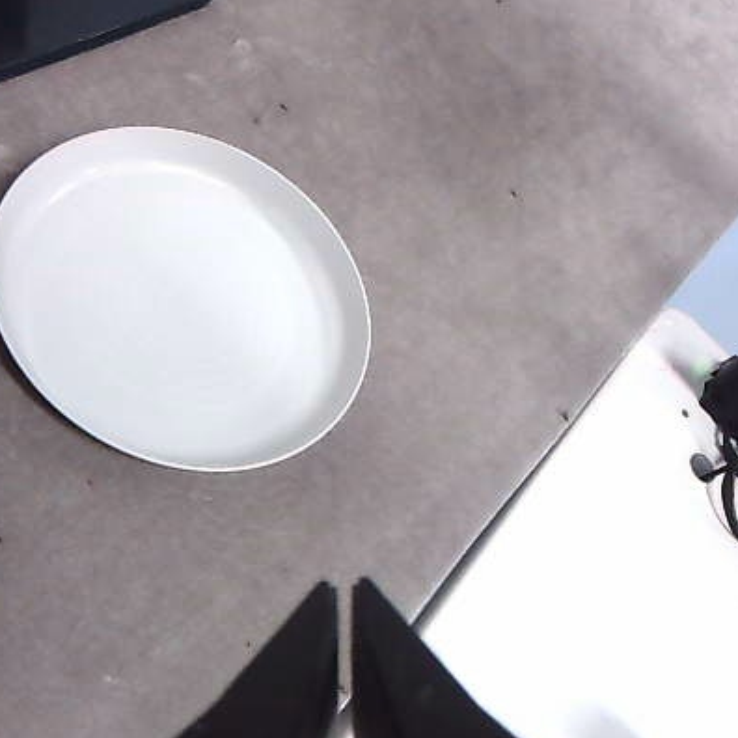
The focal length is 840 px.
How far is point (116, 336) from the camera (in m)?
0.397
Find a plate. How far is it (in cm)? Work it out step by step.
Location: (179, 302)
Opposite edges: (12, 188), (346, 411)
Size in the image = sqrt((346 - 12)^2 + (411 - 188)^2) = 402 px
True size ≈ 18.9 cm
Depth = focal length * true size / size in the image = 840 * 18.9 / 402 = 39.5 cm
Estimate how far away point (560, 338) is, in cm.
53.5
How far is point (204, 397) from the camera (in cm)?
40.5
